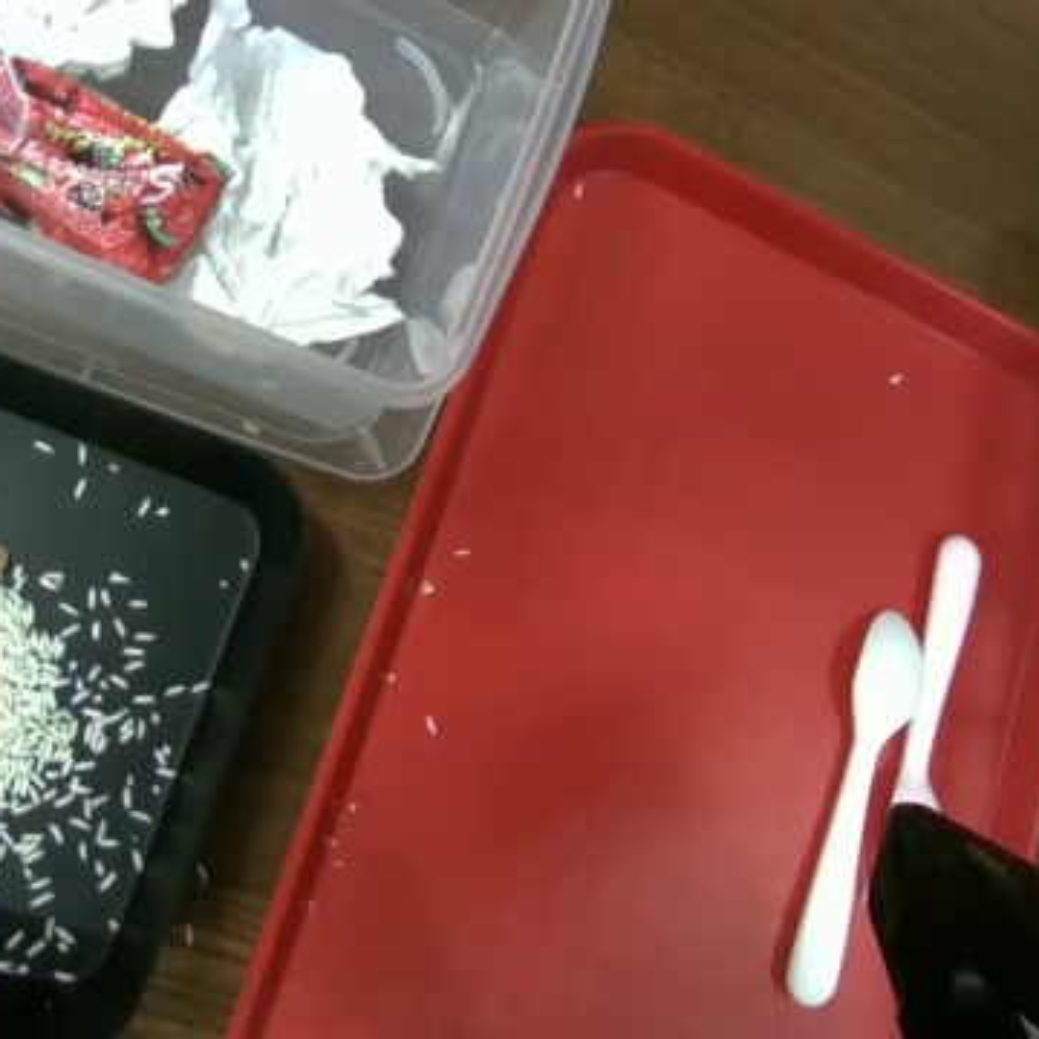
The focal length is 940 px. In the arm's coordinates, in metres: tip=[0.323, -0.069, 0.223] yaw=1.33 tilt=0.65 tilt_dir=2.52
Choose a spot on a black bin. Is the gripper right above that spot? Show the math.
Black bin: pixel (165, 494)
Spot straight below the gripper: (239, 716)
Gap right in the image ≈ -0.026 m
Gap up in the image ≈ 0.073 m
Image right, in the arm's axes = (cos(yaw), sin(yaw)) = (cos(1.33), sin(1.33)) = (0.238, 0.971)
Image up, in the arm's axes = (-sin(yaw), cos(yaw)) = (-0.971, 0.238)
Move = gap right × image right + gap up × image up = -0.026 × (0.238, 0.971) + 0.073 × (-0.971, 0.238) = (-0.077, -0.008) m
New position = tip + move = (0.323, -0.069) + (-0.077, -0.008) = (0.246, -0.077) m
Distance to move = √((-0.077)² + (-0.008)²) = 0.077 m
Lined up (within 0.02 m)? 0.077 ≥ 0.02, so no
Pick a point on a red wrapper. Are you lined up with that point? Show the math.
Red wrapper: pixel (36, 131)
Spot straight below the gripper: (239, 716)
Gap right in the image ≈ -0.072 m
Gap up in the image ≈ 0.185 m
Image right, in the arm's axes = (cos(yaw), sin(yaw)) = (cos(1.33), sin(1.33)) = (0.238, 0.971)
Image up, in the arm's axes = (-sin(yaw), cos(yaw)) = (-0.971, 0.238)
Move = gap right × image right + gap up × image up = -0.072 × (0.238, 0.971) + 0.185 × (-0.971, 0.238) = (-0.197, -0.026) m
New position = tip + move = (0.323, -0.069) + (-0.197, -0.026) = (0.126, -0.095) m
Distance to move = √((-0.197)² + (-0.026)²) = 0.199 m
Lined up (within 0.02 m)? 0.199 ≥ 0.02, so no
